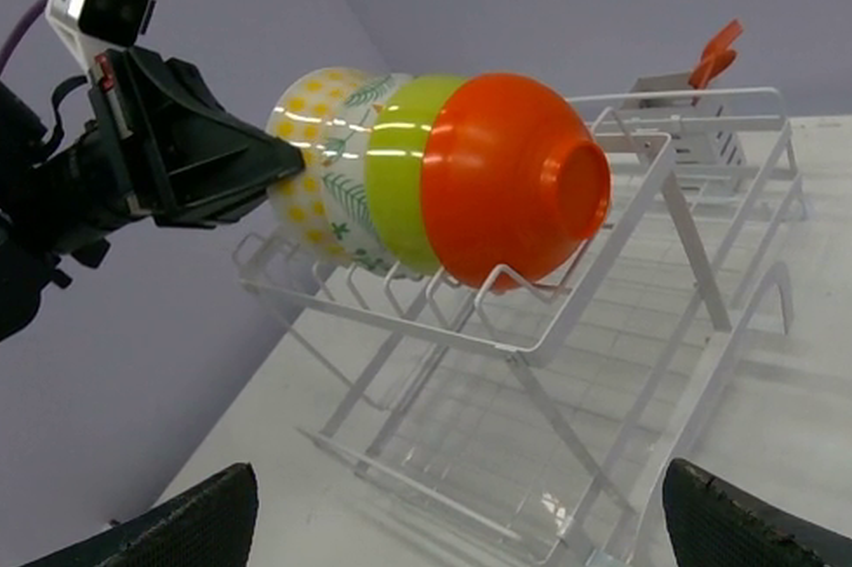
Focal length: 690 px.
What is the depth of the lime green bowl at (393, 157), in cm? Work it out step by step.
Real span: about 9.3 cm
Opposite edges: (395, 255), (422, 76)
Apparent span = sqrt((422 - 395)^2 + (255 - 76)^2) = 181 px
Distance = focal length * real span / apparent span = 690 * 9.3 / 181 = 35.5 cm
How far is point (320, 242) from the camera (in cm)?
40.7
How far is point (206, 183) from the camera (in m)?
0.396
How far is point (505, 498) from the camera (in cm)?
58.9
